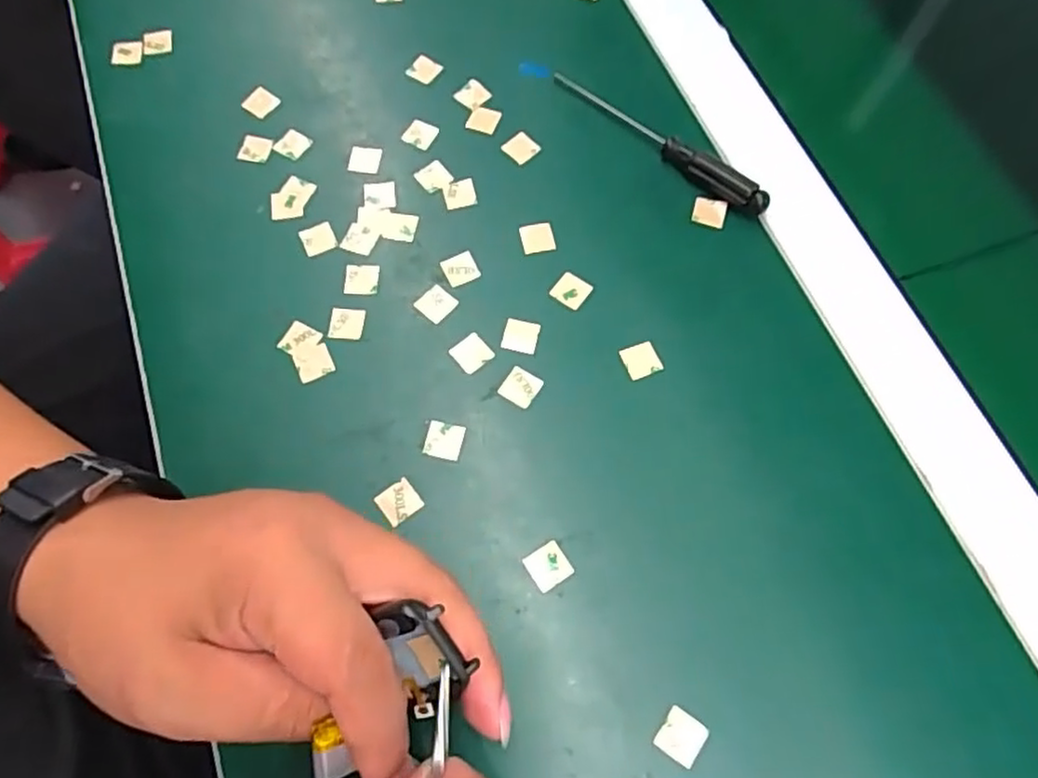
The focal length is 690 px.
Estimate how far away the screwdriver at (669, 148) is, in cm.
35.2
